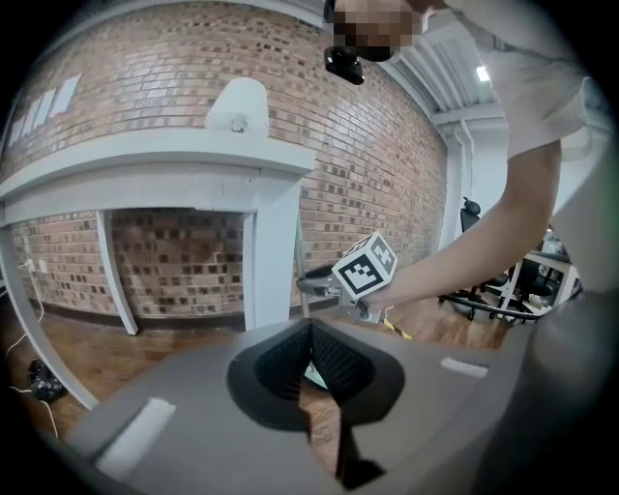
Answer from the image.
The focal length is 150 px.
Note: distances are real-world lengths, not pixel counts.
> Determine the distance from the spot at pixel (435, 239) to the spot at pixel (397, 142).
As the crow flies, the spot at pixel (435, 239) to the spot at pixel (397, 142) is 178.5 centimetres.
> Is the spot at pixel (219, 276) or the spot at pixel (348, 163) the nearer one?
When the spot at pixel (219, 276) and the spot at pixel (348, 163) are compared by distance to the camera, the closer is the spot at pixel (219, 276).
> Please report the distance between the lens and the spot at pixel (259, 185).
The picture puts the spot at pixel (259, 185) at a depth of 15.7 centimetres.
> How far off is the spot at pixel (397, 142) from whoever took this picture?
In this image, the depth of the spot at pixel (397, 142) is roughly 106.0 centimetres.
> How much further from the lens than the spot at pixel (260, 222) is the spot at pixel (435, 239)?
In this image, the spot at pixel (435, 239) is behind the spot at pixel (260, 222) by roughly 180.0 centimetres.
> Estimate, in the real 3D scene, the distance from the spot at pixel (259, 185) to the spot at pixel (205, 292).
Taking depth into account, the spot at pixel (259, 185) and the spot at pixel (205, 292) are 77.7 centimetres apart.
